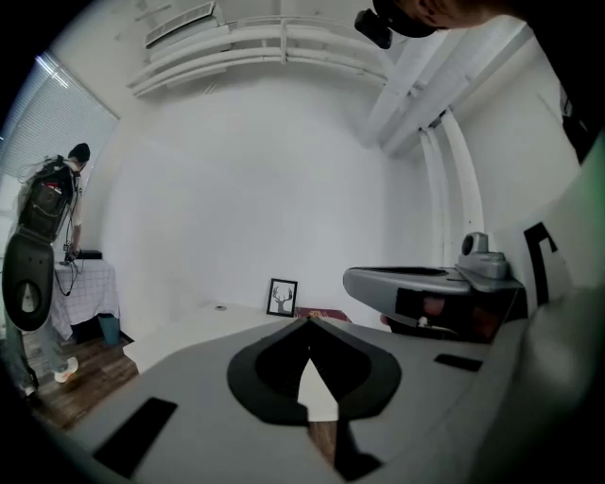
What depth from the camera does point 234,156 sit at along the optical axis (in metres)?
0.840

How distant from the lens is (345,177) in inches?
34.03

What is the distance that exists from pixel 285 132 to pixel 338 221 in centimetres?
75.5

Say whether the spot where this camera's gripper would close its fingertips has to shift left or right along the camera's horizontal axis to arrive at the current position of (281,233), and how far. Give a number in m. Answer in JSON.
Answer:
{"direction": "left", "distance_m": 0.138}

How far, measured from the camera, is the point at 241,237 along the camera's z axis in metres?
0.786

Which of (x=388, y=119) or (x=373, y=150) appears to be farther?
(x=373, y=150)

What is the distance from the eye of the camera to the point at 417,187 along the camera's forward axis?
0.898 metres

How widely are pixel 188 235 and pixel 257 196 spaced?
20.37 inches

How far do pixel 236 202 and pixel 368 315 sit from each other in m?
1.063

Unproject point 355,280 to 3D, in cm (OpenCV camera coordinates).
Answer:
(4.1, 3.0, 10.6)

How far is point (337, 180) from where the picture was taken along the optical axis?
85.8 centimetres

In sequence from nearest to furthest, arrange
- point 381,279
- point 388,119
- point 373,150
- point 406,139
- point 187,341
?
point 381,279
point 187,341
point 388,119
point 406,139
point 373,150

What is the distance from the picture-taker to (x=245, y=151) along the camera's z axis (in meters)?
0.848

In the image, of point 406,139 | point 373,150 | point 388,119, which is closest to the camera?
point 388,119

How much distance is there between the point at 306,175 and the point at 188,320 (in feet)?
3.247

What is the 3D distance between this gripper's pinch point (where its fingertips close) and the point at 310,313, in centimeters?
65.5

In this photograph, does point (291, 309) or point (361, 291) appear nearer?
point (361, 291)

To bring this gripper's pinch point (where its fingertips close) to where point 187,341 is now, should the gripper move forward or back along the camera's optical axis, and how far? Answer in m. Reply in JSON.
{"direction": "forward", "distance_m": 0.234}

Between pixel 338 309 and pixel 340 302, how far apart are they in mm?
41

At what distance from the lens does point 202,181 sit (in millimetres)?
808

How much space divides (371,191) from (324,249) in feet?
1.648

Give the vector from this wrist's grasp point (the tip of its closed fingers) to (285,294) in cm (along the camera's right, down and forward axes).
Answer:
(-11.2, 23.1, 63.7)

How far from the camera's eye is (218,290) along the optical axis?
0.744 metres

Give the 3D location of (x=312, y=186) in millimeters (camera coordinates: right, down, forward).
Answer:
(52, -344, 843)

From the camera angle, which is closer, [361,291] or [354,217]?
[361,291]

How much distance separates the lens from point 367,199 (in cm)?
85.7

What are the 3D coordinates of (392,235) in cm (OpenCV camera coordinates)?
(57.9, -4.3, 84.3)
